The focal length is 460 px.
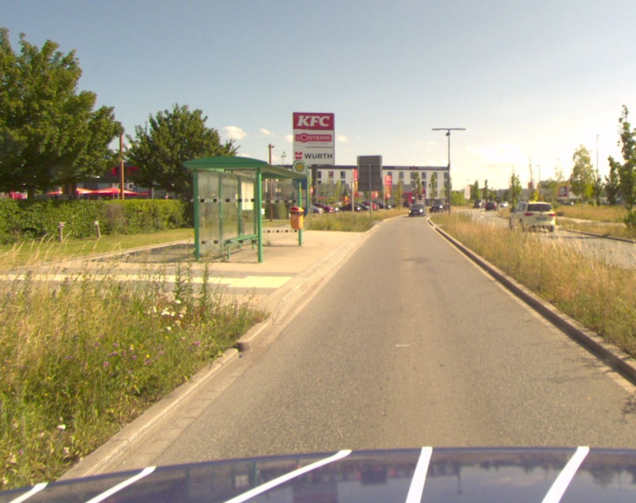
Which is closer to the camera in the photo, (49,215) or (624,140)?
(49,215)

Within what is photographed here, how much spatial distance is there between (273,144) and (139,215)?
16397 mm

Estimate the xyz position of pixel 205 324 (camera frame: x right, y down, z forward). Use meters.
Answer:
(-1.25, 0.86, 6.18)

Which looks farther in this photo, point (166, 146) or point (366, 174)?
point (366, 174)

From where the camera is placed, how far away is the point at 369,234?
24533 mm

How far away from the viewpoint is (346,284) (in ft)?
34.0

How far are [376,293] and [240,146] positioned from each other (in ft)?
67.5

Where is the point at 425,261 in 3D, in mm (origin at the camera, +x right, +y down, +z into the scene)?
(3232, 319, 13276)

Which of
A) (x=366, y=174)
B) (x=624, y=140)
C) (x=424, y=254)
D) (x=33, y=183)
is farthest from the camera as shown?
(x=366, y=174)

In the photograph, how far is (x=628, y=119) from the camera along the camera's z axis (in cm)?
1831

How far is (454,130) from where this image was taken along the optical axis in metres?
32.8

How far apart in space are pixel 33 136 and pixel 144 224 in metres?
7.78

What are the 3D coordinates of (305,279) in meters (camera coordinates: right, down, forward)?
(-0.15, 0.59, 10.27)

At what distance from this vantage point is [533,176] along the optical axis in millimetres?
35538

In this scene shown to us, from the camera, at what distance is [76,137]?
15777 millimetres

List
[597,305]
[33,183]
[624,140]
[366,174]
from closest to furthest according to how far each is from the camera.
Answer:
1. [597,305]
2. [33,183]
3. [624,140]
4. [366,174]

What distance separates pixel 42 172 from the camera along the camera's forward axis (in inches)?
643

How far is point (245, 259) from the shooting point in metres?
13.4

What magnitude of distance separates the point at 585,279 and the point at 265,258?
29.1 ft

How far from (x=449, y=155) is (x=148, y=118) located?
19.3 m

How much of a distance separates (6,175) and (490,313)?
14789mm

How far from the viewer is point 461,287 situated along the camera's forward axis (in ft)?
29.8

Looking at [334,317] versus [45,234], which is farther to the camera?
[45,234]
